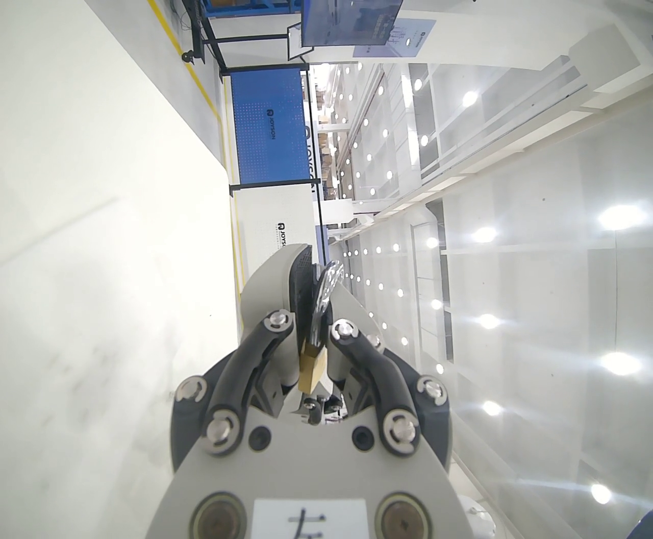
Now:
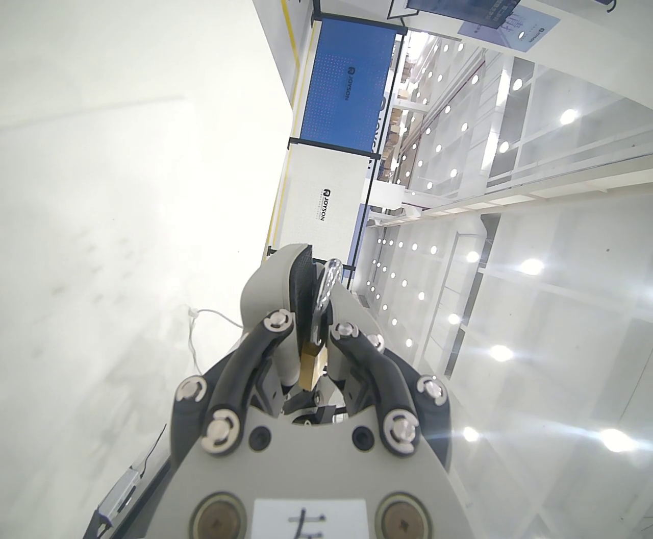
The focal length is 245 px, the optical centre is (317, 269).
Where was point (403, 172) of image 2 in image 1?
[346, 186]
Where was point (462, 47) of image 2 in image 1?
[361, 66]
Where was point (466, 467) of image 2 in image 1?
[499, 441]
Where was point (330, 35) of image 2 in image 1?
[242, 86]
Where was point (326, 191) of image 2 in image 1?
[280, 224]
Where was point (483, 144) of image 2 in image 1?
[406, 143]
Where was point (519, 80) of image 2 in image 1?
[418, 81]
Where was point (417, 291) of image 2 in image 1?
[395, 289]
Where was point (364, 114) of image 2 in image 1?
[293, 146]
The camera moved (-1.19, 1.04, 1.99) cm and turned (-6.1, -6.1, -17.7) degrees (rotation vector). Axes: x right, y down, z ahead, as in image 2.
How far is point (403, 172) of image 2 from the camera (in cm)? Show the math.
Match in image 1: (346, 186)
Lens distortion: small
Corrected for the turn = (346, 186) rotated by (6.1, 6.1, 17.7) degrees = (404, 172)
Parallax in x = 404 − 403 = 1 px, too small to triangulate
Depth by eye ≈ 943.8 cm
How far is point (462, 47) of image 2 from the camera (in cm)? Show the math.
Match in image 1: (361, 66)
Lens distortion: too large to triangulate
Depth by eye ≈ 709.5 cm
